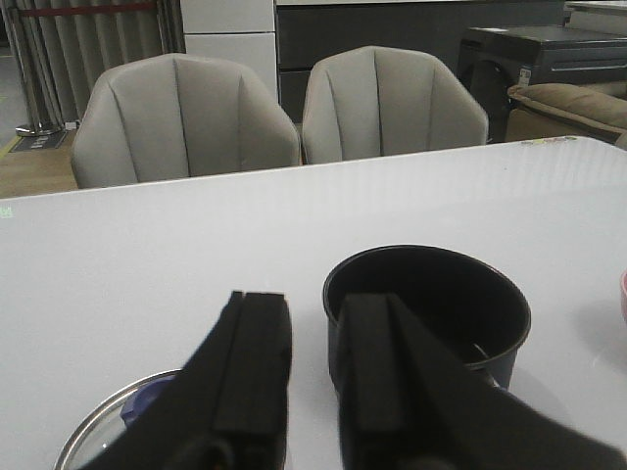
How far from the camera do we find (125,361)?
0.467 m

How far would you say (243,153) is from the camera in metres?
1.107

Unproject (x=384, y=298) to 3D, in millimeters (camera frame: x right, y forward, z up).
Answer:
(17, 115, -20)

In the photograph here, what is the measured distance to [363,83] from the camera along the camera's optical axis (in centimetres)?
120.3

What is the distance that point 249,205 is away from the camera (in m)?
0.777

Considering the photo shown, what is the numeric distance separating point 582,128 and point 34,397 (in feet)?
5.464

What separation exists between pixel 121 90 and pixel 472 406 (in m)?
1.070

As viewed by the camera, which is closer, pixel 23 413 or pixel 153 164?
pixel 23 413

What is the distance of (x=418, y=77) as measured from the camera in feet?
3.978

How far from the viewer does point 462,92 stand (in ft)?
3.897

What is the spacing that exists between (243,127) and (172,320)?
65.1 centimetres

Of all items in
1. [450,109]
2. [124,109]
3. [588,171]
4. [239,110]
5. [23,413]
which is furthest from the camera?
[450,109]

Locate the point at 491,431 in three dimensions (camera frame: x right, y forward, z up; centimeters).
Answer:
(2.5, 6.8, -3.0)

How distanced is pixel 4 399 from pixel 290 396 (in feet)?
0.826

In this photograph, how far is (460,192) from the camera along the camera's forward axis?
812 mm

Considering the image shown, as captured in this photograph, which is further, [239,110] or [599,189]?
[239,110]

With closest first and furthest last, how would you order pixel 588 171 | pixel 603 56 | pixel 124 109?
pixel 588 171, pixel 124 109, pixel 603 56

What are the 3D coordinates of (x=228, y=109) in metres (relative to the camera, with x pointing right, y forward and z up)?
(-0.192, 1.090, 0.239)

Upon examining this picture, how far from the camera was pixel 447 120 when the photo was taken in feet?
3.946

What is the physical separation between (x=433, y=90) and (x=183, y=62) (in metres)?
0.603

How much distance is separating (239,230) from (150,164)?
45.7cm

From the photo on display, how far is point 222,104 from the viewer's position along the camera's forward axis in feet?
3.572

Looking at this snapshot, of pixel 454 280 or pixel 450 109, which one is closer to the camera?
pixel 454 280
